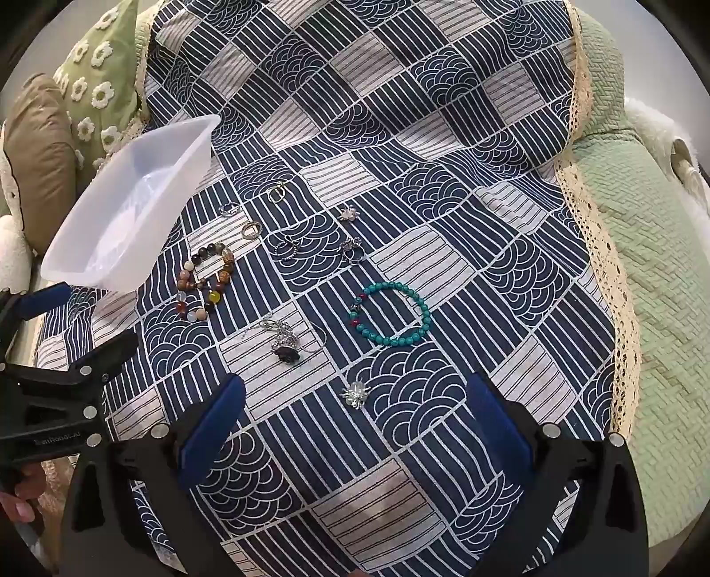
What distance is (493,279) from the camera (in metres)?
0.230

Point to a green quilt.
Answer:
(657, 311)

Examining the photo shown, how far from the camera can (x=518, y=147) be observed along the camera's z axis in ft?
0.924

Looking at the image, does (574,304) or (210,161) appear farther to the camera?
(210,161)

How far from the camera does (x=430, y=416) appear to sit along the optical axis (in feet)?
0.585

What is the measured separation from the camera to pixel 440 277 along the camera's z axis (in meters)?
0.234

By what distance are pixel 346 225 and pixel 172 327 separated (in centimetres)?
19.4

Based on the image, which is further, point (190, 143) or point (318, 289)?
point (190, 143)

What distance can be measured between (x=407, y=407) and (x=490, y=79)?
0.394 m

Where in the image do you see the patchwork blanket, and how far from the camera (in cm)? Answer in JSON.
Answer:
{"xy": [399, 133], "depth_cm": 32.9}

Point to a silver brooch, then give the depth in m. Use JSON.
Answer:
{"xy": [355, 392], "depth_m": 0.182}

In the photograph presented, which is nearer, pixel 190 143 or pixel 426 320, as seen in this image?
pixel 426 320

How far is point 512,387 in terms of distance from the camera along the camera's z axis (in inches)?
7.16

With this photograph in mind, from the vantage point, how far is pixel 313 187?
0.291m

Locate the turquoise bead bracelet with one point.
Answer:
(390,320)

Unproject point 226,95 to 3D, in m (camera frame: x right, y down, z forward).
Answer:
(-0.195, -0.307, 0.304)

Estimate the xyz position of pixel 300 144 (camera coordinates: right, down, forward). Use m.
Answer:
(-0.075, -0.212, 0.339)

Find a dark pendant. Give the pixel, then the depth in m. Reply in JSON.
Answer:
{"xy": [286, 355], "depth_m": 0.192}

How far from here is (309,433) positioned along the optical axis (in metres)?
0.175

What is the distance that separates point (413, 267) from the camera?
23.8 cm

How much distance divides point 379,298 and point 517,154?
286 millimetres

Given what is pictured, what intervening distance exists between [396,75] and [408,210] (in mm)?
199
